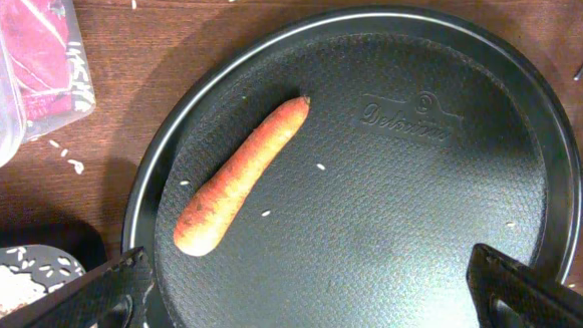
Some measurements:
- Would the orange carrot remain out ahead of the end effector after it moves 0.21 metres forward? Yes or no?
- No
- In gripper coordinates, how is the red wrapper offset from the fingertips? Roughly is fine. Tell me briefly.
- Travel 0.16 metres left, 0.04 metres up and 0.12 metres forward.
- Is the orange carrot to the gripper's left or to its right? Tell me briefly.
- I'm going with left.
